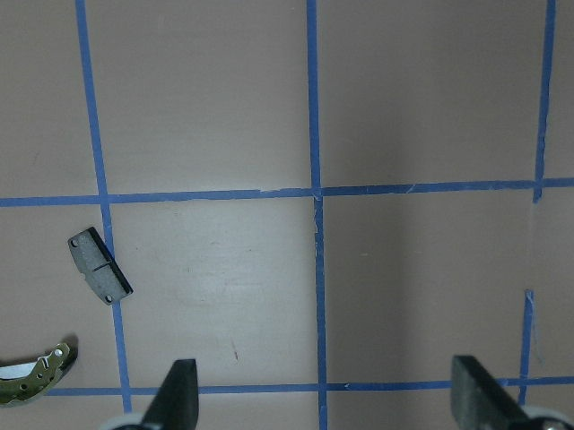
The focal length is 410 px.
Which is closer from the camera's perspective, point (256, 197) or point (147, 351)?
point (256, 197)

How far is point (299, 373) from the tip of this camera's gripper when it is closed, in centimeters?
36.5

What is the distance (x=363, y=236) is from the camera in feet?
1.53

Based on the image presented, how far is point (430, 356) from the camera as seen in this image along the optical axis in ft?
1.62

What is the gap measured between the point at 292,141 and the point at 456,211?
197 millimetres

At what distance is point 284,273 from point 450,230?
0.19 meters

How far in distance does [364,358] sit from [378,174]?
0.22m

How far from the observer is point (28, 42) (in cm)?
43.5

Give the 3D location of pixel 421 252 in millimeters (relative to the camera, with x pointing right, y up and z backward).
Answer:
(147, -43, -470)

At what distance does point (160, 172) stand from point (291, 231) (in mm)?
159

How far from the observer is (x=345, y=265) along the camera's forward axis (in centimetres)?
47.4

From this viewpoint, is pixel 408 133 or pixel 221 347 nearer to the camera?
pixel 408 133

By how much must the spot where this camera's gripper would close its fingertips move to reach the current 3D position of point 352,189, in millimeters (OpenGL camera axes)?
(57, 86, -298)

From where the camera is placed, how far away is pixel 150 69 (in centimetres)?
43.8

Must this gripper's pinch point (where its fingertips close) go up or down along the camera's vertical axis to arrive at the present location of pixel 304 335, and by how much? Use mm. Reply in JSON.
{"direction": "down", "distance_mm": 85}

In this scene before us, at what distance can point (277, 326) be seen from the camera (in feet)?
1.60

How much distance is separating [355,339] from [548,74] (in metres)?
0.36

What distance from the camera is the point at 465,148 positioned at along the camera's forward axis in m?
0.45

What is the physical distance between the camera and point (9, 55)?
438mm

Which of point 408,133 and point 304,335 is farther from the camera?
point 304,335

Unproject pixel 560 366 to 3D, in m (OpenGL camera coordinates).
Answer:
(0.322, -0.183, -0.493)

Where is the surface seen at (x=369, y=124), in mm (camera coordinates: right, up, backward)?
(85, 96, -445)

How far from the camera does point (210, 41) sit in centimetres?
43.2

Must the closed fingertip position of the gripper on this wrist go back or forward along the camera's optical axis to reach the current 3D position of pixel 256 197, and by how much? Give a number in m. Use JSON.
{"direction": "forward", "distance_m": 0.301}

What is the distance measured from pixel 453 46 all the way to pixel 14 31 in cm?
45.9
